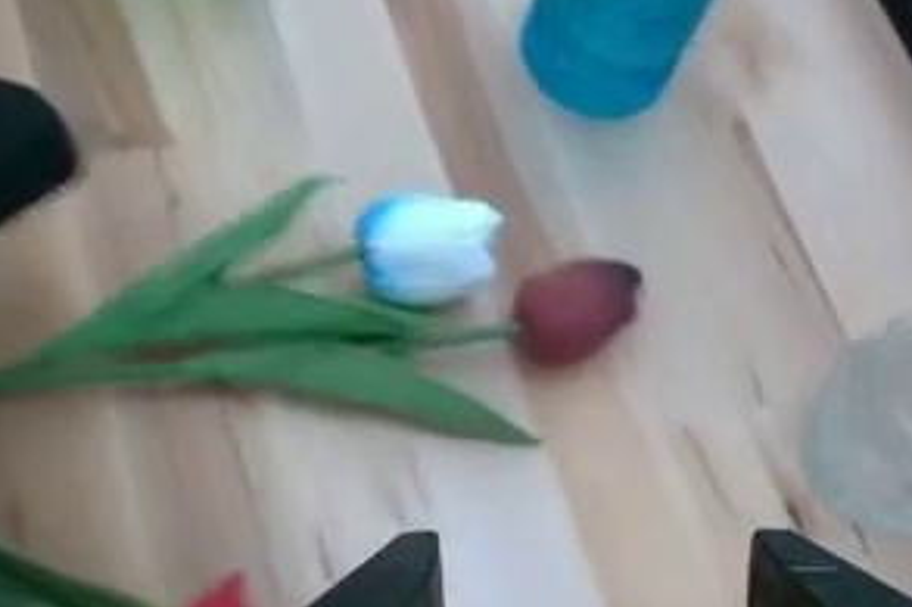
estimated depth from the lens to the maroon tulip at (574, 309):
33.5 centimeters
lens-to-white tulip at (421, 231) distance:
32.1 centimeters
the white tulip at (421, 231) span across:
4.5 centimeters
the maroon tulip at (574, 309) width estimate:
4.1 centimeters
